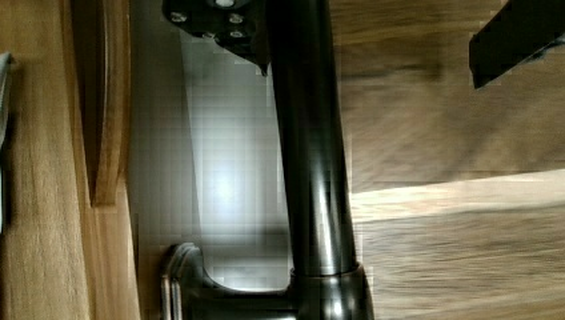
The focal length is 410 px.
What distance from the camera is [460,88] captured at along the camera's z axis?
0.670 ft

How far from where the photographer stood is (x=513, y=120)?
205 millimetres

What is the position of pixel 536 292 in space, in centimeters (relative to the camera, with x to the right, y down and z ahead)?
(12.4, 6.8, 20.5)

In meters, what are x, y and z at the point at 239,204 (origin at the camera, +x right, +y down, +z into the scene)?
(-0.025, 0.025, 0.210)

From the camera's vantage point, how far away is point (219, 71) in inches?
8.28

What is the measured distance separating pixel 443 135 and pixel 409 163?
2.2cm

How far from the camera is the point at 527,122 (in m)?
0.20

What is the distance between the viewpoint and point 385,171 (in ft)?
0.66

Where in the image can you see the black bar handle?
[309,154]

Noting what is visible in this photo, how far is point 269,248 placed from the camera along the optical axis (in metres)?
0.21

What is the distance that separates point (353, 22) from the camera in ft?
0.67

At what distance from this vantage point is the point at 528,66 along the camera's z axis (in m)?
0.21

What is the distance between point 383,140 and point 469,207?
0.05 m

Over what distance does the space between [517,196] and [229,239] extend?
5.72 inches

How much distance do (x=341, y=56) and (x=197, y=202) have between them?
0.335ft
